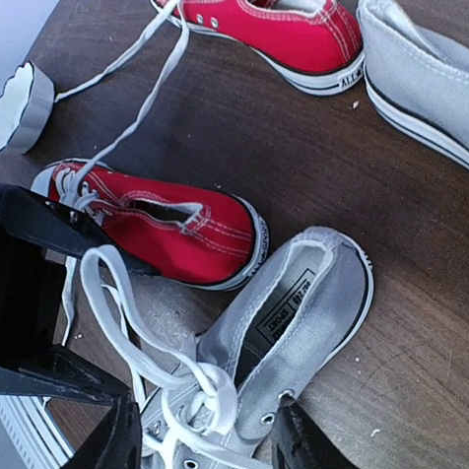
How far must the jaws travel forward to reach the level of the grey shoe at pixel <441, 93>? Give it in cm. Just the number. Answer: 7.2
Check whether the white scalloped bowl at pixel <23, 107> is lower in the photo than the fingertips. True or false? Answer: false
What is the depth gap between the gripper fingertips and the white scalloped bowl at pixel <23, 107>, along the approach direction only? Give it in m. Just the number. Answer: 0.333
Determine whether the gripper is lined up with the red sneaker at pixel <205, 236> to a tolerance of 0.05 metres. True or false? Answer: true
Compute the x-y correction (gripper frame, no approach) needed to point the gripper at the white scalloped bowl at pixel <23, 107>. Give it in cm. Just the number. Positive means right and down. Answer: (-22.7, -8.8)
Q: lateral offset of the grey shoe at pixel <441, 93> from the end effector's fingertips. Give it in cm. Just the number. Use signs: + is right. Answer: 11.1
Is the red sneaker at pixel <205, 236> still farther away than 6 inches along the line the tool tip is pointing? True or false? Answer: false
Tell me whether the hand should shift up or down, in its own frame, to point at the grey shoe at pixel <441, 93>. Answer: up
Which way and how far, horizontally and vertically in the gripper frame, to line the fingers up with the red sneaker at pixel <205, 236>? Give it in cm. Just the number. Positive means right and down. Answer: (0.1, -2.0)
